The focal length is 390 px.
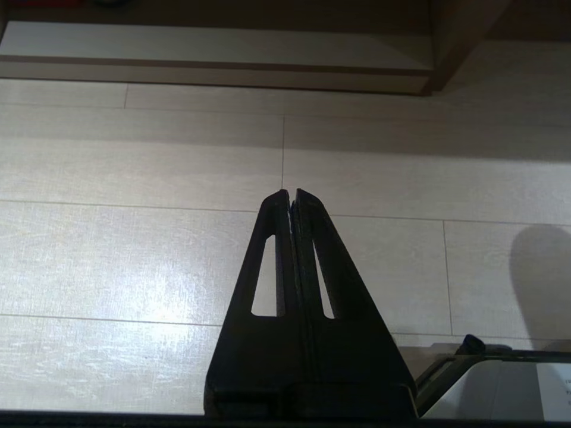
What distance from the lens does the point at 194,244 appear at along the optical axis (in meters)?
0.652

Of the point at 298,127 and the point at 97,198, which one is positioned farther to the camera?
the point at 298,127

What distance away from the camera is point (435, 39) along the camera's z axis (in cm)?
69.5

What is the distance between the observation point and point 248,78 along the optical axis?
71.1 centimetres

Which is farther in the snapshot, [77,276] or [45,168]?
[45,168]

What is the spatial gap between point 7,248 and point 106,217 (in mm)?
174

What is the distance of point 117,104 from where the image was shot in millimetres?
715

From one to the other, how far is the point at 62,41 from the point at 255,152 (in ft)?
1.289

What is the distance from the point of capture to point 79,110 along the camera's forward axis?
706 millimetres

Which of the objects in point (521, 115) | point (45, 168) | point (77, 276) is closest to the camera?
point (77, 276)

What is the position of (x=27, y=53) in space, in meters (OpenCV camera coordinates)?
(-0.452, -0.282, 0.650)

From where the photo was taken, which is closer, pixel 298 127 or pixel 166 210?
pixel 166 210

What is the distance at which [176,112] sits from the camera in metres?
0.719

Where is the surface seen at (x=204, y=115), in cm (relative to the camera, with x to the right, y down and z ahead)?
(-15.2, -18.6, 72.1)

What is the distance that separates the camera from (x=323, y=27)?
0.700 metres

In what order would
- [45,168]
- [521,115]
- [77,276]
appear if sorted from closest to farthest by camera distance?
[77,276]
[45,168]
[521,115]

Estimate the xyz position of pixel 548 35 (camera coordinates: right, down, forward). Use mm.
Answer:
(517, -352, 808)

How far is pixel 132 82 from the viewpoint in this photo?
72.4cm

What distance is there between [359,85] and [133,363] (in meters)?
0.616

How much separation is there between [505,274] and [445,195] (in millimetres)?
163

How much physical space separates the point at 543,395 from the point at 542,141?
1.718 feet

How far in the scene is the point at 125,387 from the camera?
1.902 feet

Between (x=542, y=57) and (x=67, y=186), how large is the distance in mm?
933
